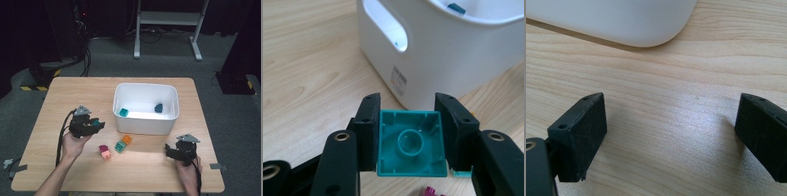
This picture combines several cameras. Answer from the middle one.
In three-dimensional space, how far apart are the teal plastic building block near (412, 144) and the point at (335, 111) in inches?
Just about 6.2 in.
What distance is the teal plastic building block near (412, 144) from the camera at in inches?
3.5 in from the camera.
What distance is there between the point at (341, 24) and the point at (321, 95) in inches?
Approximately 5.9 in.
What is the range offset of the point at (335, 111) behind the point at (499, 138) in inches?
My estimate is 6.1 in.
